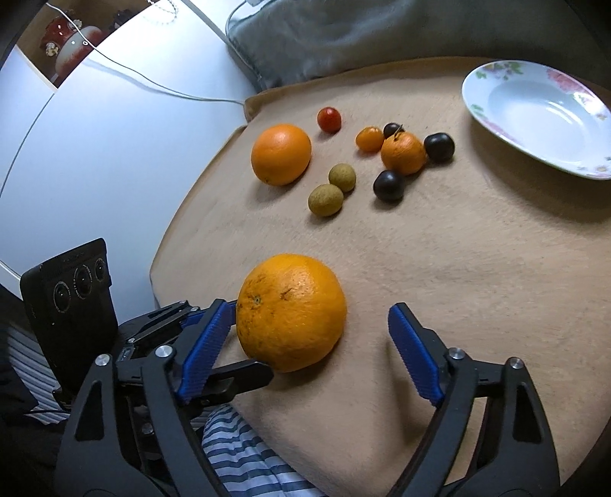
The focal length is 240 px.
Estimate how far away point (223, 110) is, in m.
0.407
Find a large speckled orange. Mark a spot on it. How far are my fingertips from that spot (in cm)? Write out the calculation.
Where the fingertips would meet: at (309, 306), depth: about 12.9 cm
Large speckled orange: at (291, 312), depth: about 11.4 cm
Forward = object depth - fingertip depth = 11.4 - 12.9 = -1.5 cm
Right of the fingertips: about -0.9 cm
Down from the fingertips: about -0.1 cm
Total distance = sqrt(forward^2 + right^2 + down^2) = sqrt((-1.5)^2 + (-0.9)^2 + (-0.1)^2) = 1.8 cm
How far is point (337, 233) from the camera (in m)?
0.184
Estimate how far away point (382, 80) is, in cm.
26.3
